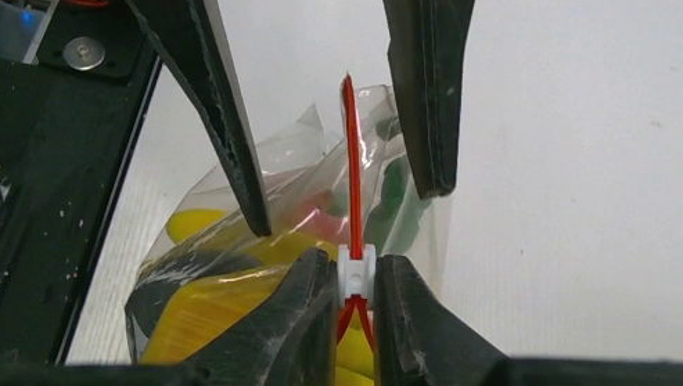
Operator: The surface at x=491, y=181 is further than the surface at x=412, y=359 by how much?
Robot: Just about 0.400 m.
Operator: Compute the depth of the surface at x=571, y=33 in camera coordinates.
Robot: Approximately 0.560 m.
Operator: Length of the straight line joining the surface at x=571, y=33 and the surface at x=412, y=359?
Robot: Straight line: 0.552 m.
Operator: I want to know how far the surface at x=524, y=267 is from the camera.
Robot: About 0.455 m from the camera.
